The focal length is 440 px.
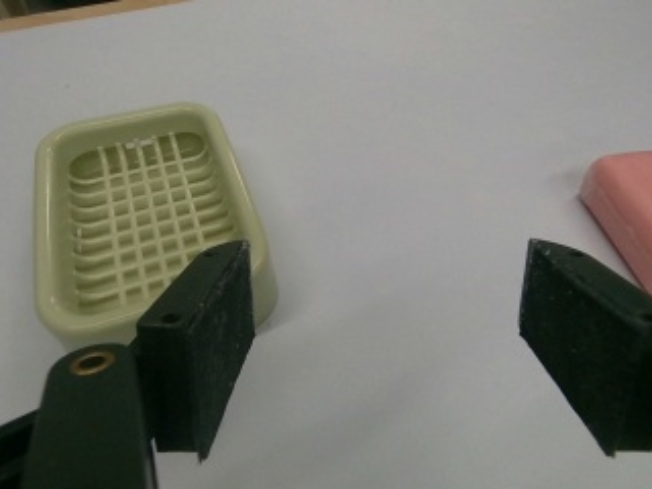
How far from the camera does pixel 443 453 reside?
0.160m

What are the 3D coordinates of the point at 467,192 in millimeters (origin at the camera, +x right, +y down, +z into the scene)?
(78, -29, 241)

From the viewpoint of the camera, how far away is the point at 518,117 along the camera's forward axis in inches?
11.19

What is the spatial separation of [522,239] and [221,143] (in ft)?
0.518

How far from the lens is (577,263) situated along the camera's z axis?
8.5 cm

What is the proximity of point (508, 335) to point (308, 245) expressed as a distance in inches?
3.94

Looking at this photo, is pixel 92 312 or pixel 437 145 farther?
pixel 437 145

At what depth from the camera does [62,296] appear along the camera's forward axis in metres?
0.164

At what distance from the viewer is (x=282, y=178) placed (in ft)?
0.804

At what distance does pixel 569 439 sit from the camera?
16.3cm

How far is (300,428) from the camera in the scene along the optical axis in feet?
0.541

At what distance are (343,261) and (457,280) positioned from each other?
0.179 feet

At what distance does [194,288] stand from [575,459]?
0.157 meters

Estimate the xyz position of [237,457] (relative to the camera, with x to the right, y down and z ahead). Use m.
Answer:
(-0.032, 0.076, 0.159)

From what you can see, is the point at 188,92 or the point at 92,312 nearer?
the point at 92,312

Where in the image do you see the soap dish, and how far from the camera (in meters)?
(149, 219), 0.209 meters

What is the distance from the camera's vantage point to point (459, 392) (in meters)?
0.174

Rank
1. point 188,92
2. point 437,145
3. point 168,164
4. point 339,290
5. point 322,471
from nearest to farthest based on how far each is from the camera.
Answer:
point 322,471 → point 339,290 → point 168,164 → point 437,145 → point 188,92
